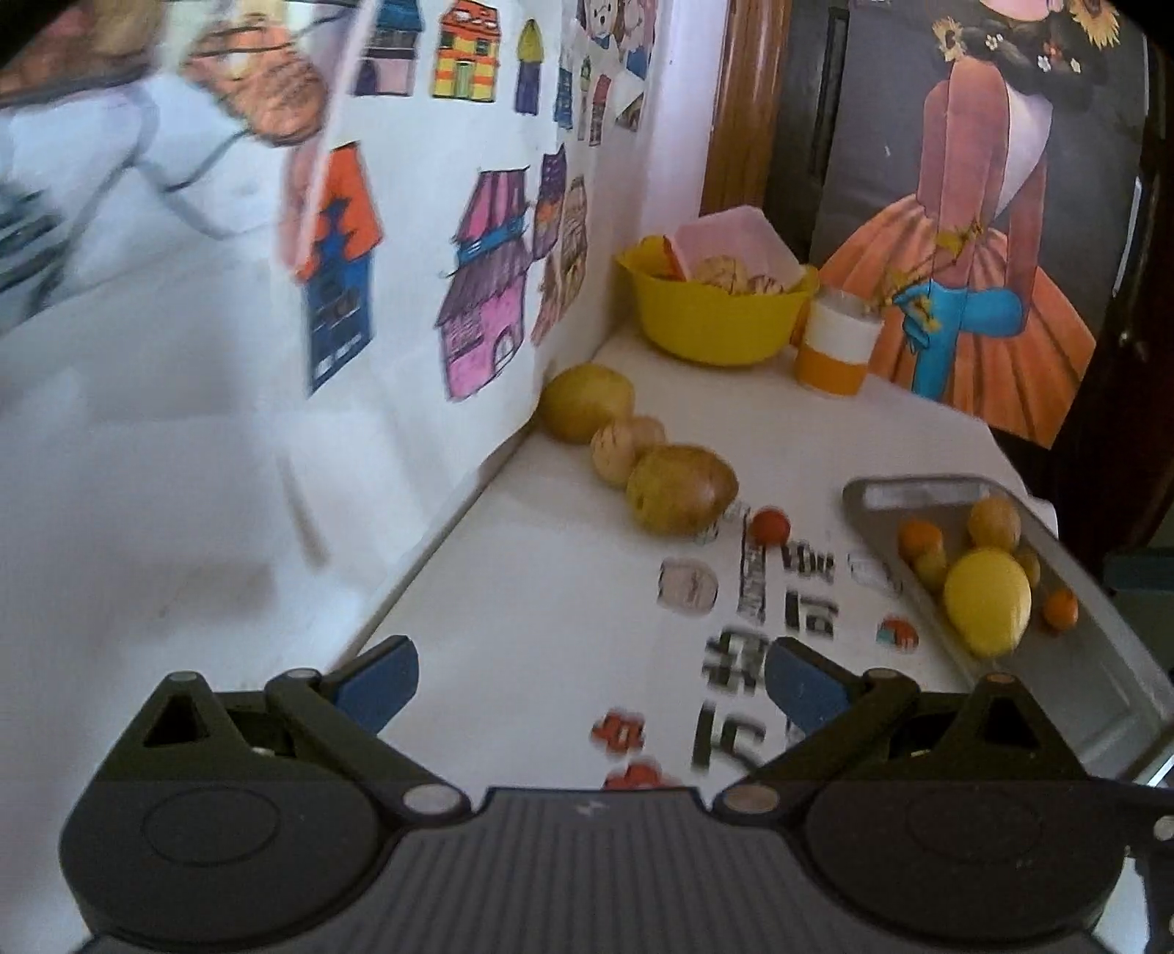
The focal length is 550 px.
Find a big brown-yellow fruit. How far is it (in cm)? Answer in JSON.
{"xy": [679, 488], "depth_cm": 28.6}
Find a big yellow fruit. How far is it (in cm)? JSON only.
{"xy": [988, 591], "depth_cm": 23.9}
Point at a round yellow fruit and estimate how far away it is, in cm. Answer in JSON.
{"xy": [992, 525], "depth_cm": 32.0}
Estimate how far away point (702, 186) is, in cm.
56.8
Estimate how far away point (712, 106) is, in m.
0.505
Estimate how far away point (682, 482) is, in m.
0.286
